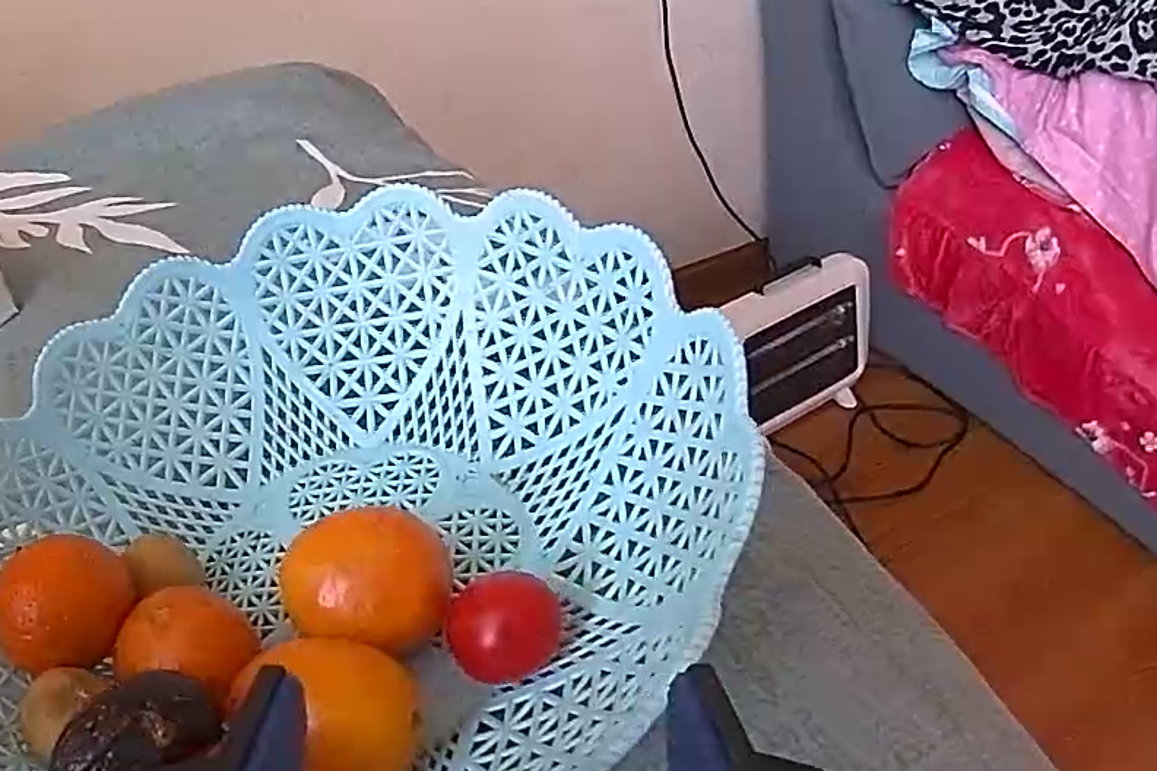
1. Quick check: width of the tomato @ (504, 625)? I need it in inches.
1.1 inches
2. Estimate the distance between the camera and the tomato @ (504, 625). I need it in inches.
7.9 inches
